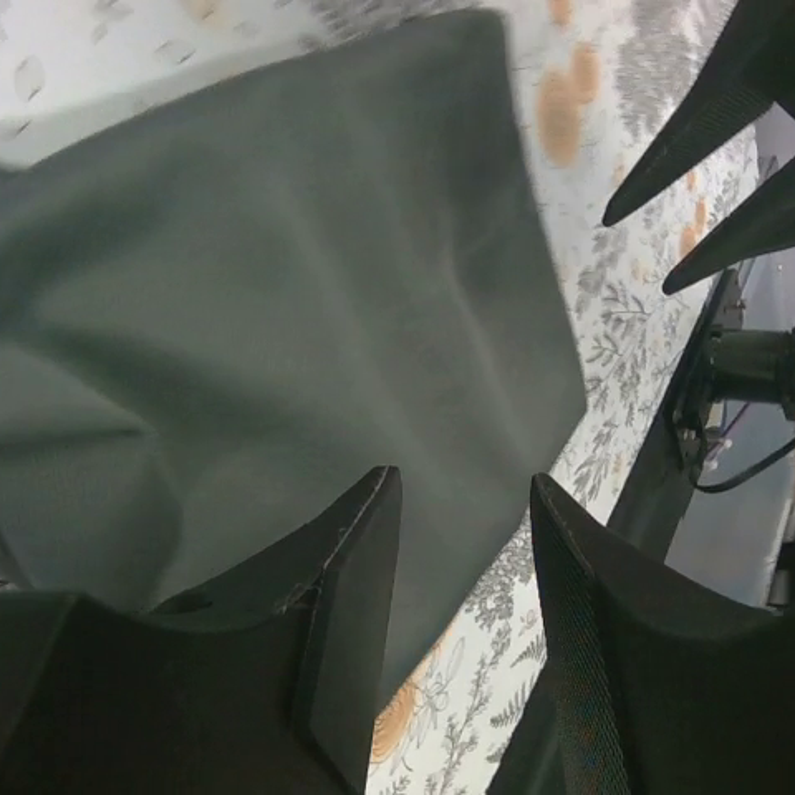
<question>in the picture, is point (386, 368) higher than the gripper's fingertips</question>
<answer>Yep.</answer>
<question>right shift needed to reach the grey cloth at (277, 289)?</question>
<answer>Nope.</answer>
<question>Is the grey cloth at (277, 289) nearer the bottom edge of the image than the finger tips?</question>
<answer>Nope.</answer>
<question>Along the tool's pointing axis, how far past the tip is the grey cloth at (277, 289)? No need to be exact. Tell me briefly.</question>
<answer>Estimated 6 cm.</answer>
